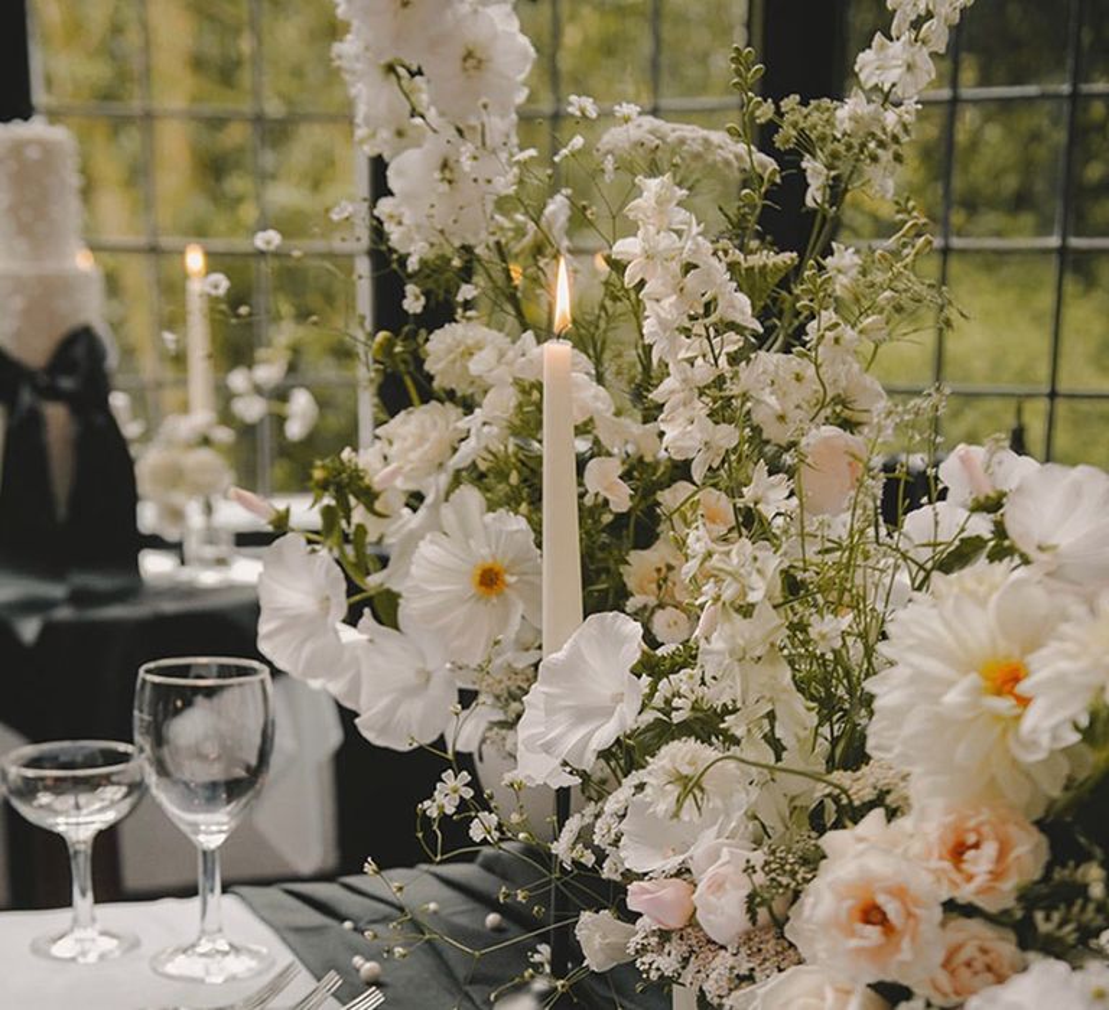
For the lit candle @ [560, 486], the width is 0.02 m.
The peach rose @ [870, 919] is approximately 0.07 m in width.
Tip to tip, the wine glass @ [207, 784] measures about 0.21 m.
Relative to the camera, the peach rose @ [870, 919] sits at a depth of 1.09 m.
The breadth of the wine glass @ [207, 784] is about 0.07 m.
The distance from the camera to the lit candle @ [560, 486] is 1.37 m.
